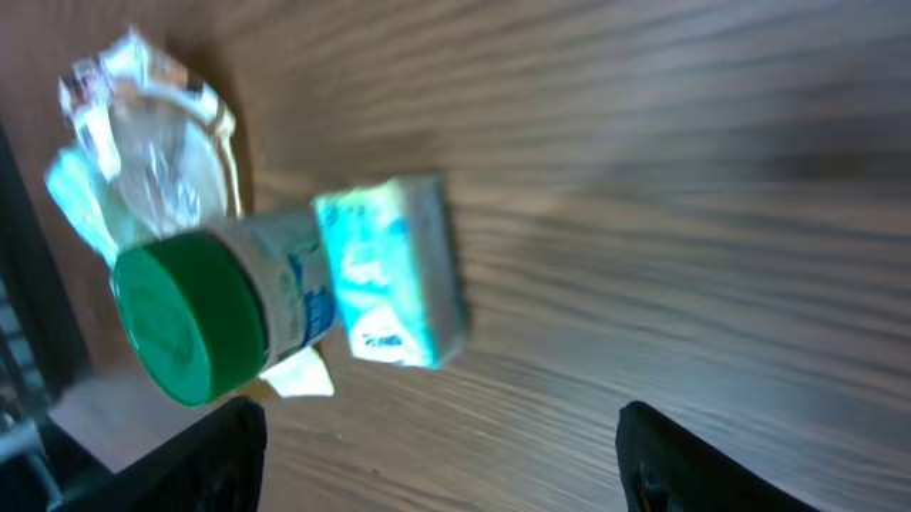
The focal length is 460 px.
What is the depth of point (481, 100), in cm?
16.5
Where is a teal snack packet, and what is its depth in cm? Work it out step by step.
Location: (380, 221)
Edge pixels: (376, 187), (416, 366)
Size in the image = sqrt((416 - 376)^2 + (366 - 187)^2) = 183 px
Real size ≈ 7.2 cm
Distance = focal length * real size / size in the image = 460 * 7.2 / 183 = 18.1 cm
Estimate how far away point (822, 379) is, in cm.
13.2
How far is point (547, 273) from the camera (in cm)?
17.1
